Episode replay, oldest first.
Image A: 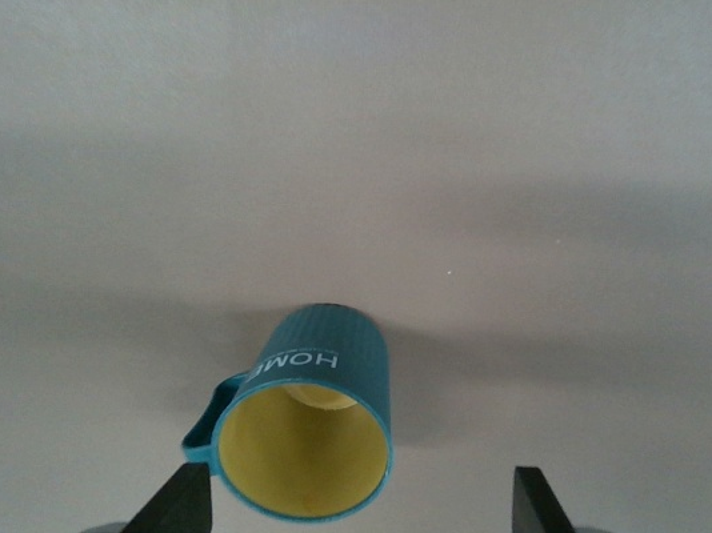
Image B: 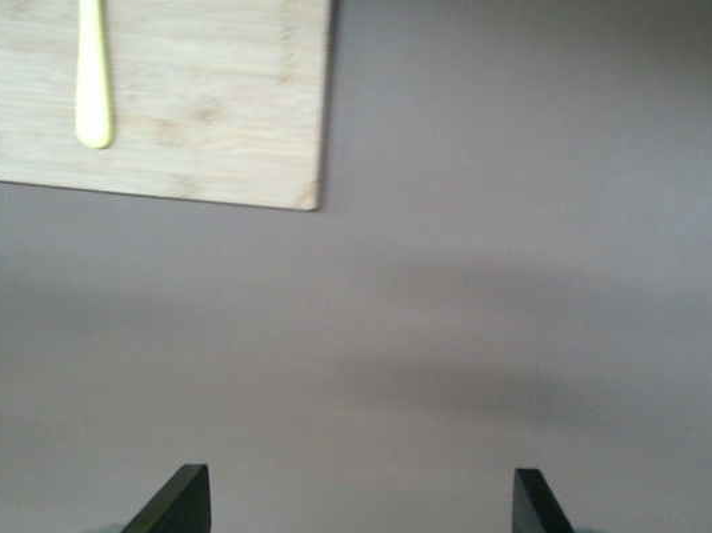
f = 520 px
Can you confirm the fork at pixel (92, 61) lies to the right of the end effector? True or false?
false
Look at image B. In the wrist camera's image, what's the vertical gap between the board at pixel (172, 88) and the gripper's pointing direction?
up by 179 mm
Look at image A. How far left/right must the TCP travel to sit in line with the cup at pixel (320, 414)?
left by 39 mm
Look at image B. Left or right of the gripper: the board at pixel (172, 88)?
left
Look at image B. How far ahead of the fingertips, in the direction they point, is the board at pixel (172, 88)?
approximately 226 mm
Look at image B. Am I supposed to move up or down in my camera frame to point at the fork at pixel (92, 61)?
up
